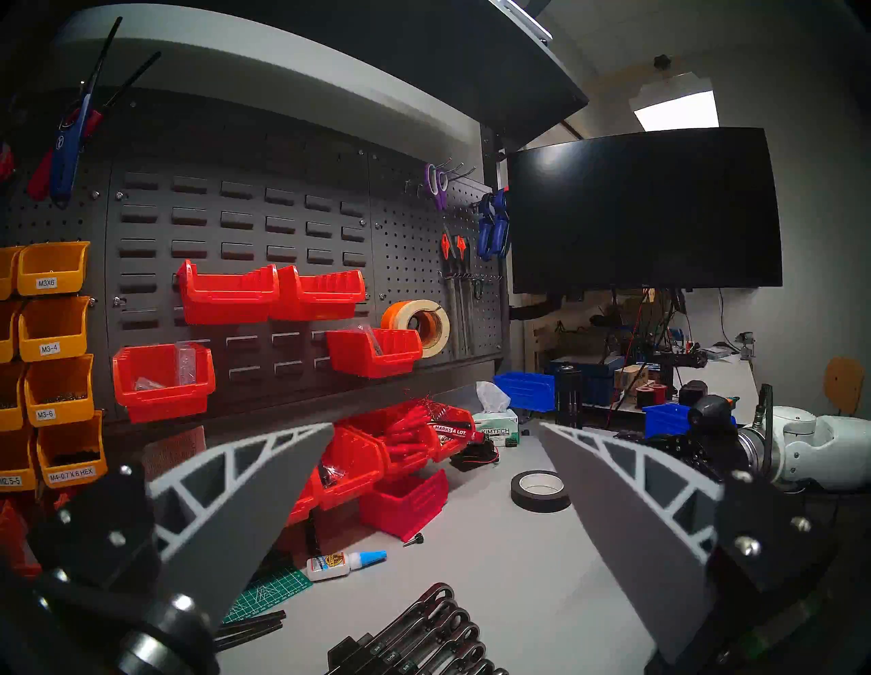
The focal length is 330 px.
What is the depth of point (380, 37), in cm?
55.0
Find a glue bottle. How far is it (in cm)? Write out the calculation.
Position in the image: (331, 565)
Edges: (303, 571), (386, 555)
Apparent size = √((386 - 303)² + (571 - 555)²) = 85 px
Actual size ≈ 11.3 cm
Depth = focal length · actual size / apparent size = 330 · 11.3 / 85 = 43.9 cm
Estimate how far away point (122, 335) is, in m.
0.393
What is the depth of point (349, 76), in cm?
73.8
